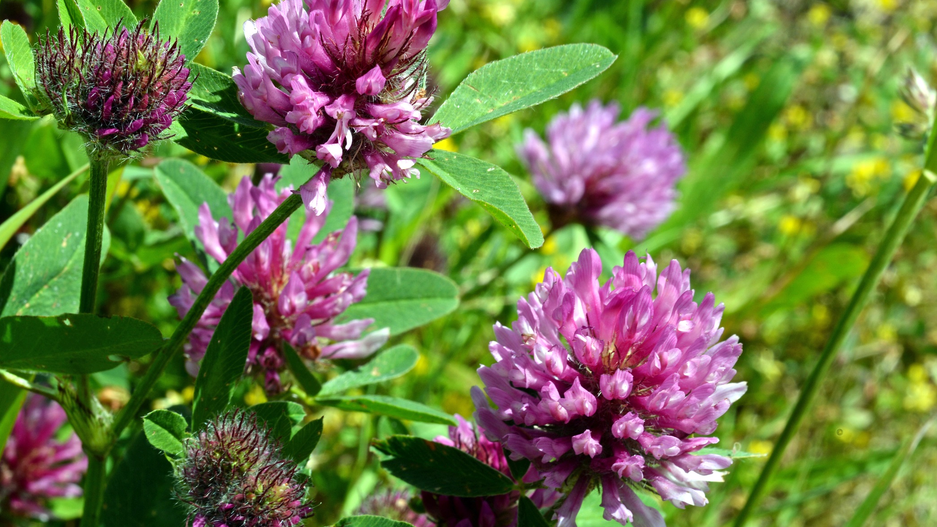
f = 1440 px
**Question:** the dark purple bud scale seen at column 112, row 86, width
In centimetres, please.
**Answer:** 1.5 centimetres.

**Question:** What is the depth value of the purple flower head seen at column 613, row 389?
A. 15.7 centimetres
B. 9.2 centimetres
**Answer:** A. 15.7 centimetres

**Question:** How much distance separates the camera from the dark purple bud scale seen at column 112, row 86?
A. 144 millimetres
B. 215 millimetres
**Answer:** A. 144 millimetres

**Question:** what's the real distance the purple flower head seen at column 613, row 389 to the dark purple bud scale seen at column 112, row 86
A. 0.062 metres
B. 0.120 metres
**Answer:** A. 0.062 metres

